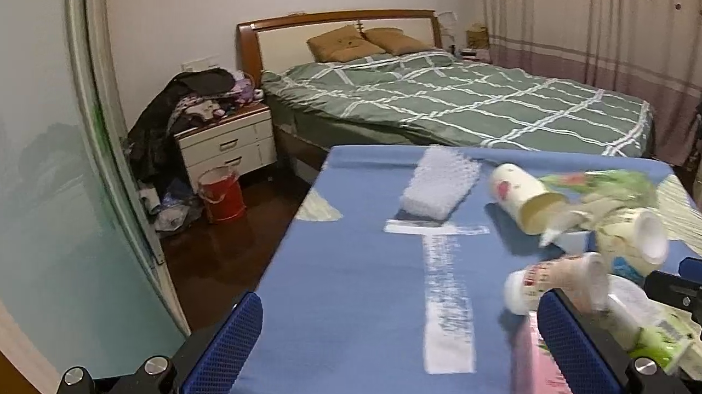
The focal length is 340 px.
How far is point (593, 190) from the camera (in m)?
0.31
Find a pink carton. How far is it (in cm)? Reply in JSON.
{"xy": [554, 393], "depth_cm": 16.9}
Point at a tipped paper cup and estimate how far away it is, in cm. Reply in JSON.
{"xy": [523, 197], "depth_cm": 35.5}
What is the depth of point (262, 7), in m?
1.90
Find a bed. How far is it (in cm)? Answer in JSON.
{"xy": [452, 99], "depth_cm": 155.9}
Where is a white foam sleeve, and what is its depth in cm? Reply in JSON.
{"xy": [439, 188], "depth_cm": 43.8}
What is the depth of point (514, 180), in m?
0.38
